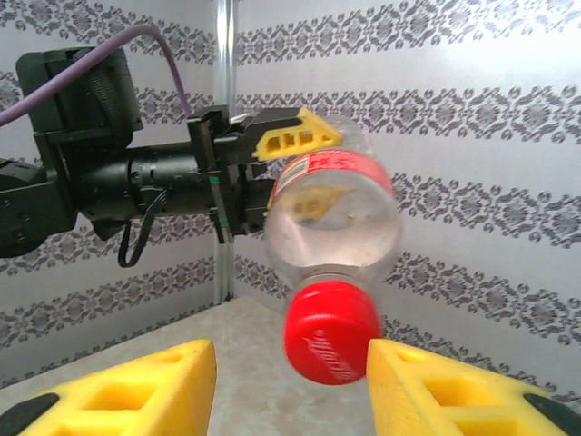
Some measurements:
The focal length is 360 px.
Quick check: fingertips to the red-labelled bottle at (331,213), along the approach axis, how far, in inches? 2.8
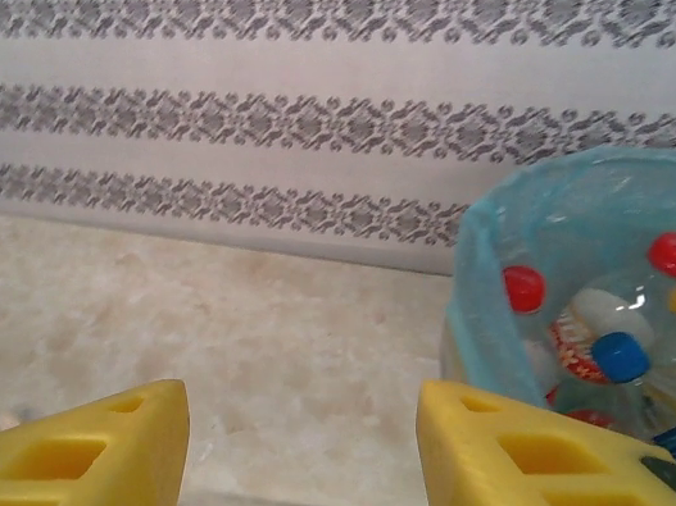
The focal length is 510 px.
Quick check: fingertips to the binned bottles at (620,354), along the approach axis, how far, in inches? 7.6
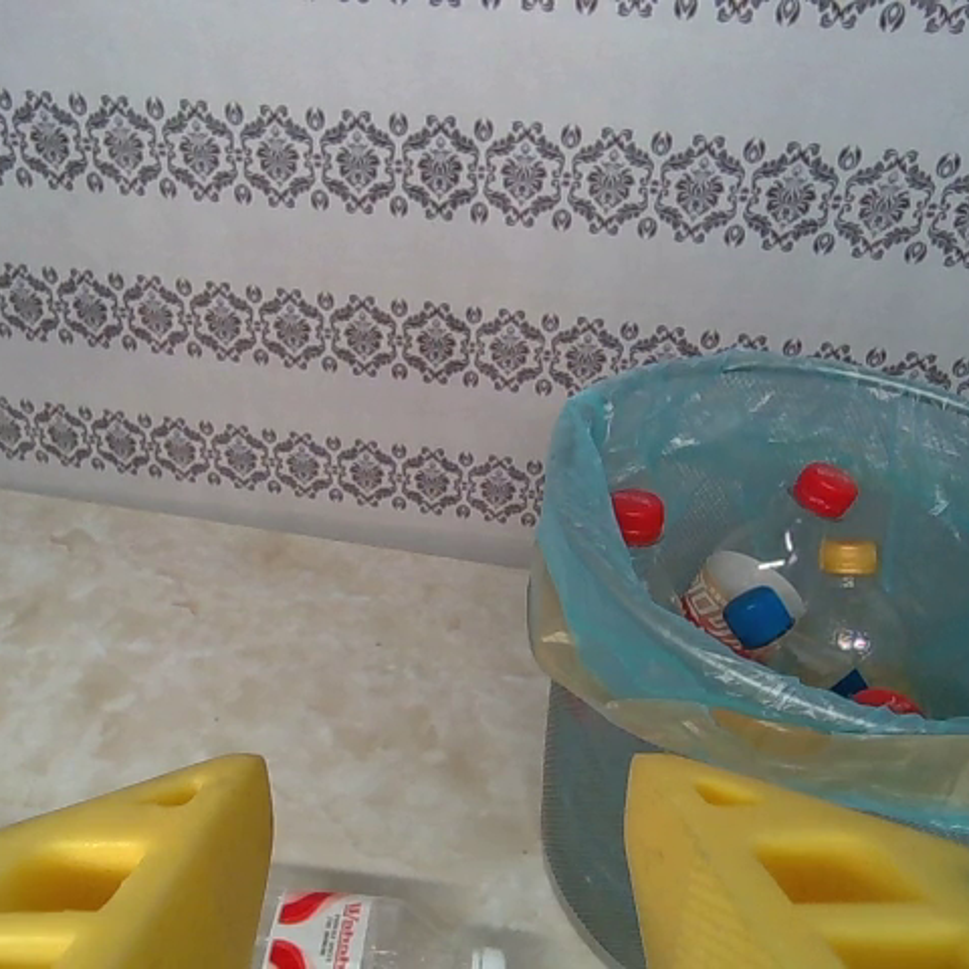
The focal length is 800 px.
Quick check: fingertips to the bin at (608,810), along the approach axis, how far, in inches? 9.0
